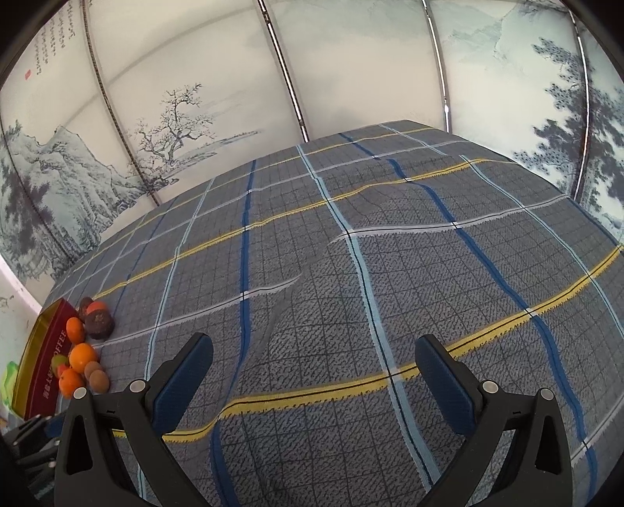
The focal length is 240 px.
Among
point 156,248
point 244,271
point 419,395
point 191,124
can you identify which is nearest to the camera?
point 419,395

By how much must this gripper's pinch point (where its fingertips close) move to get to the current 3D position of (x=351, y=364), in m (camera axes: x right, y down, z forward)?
(0.021, 0.020, -0.002)

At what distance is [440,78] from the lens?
0.512 m

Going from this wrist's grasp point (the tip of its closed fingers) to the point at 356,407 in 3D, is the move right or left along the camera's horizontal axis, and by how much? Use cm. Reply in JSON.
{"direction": "right", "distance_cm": 2.1}

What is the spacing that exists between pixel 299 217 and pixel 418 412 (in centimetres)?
21.8

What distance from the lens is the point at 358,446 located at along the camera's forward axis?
92 mm

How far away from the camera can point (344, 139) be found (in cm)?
45.4

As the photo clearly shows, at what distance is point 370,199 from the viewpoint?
250 millimetres

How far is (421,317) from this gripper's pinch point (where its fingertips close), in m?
0.066

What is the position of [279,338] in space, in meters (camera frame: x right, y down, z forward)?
(-0.021, 0.046, 0.143)

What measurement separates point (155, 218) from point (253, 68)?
43.8cm

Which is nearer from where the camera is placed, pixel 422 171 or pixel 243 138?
pixel 422 171

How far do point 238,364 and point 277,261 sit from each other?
0.327 ft

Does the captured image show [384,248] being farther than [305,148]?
No

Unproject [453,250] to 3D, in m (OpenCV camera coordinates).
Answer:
(0.111, -0.011, 0.167)

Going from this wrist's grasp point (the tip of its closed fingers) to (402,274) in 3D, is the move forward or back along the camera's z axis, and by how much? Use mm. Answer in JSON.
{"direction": "forward", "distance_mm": 35}

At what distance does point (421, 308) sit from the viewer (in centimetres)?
14.0

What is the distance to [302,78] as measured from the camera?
1.584ft

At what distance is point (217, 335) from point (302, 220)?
0.146 metres

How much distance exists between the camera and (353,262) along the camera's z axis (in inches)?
6.87

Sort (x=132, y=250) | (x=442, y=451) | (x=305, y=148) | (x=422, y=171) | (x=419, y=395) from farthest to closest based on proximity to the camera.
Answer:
(x=305, y=148) > (x=132, y=250) > (x=422, y=171) > (x=419, y=395) > (x=442, y=451)

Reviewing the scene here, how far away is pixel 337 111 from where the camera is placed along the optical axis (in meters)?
0.556

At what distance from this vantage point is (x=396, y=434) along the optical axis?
0.091 meters

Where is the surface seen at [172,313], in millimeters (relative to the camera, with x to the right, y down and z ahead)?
(-137, 48, 203)

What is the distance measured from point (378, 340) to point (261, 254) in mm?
141

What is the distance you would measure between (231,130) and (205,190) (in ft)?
0.722

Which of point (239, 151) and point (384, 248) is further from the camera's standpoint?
point (239, 151)
